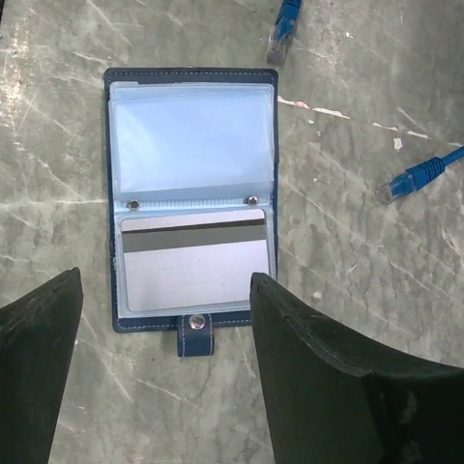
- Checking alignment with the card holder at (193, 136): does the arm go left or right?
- Hmm, right.
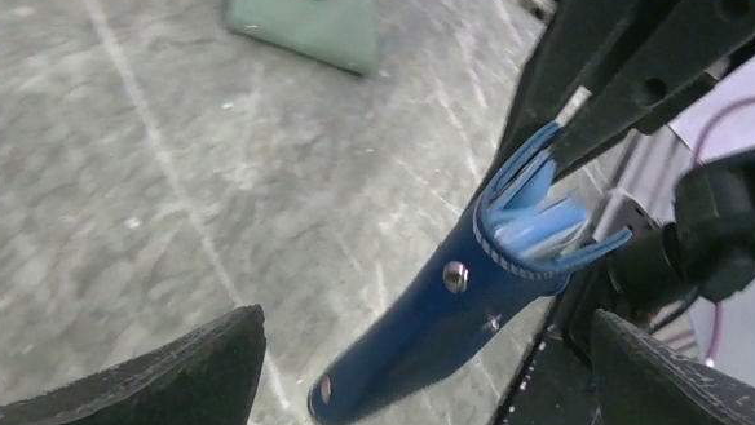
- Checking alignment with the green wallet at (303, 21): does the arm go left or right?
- Hmm, left.
